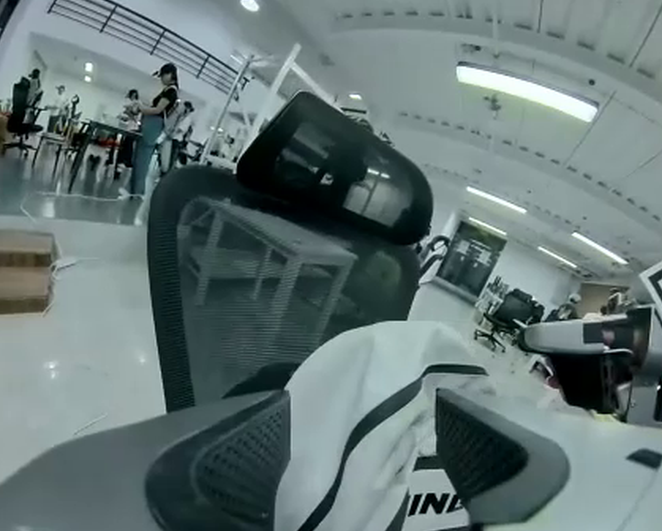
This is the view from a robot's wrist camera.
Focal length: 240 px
Looking at the spot at pixel column 479, row 340 and the spot at pixel column 206, row 131, what sits nearer the lens is the spot at pixel column 479, row 340.
Of the spot at pixel column 451, row 79 and the spot at pixel column 364, row 305, the more distant from the viewpoint is the spot at pixel column 451, row 79.
The segment joining the spot at pixel column 479, row 340 and the spot at pixel column 324, row 318 has a length of 4.19 m.
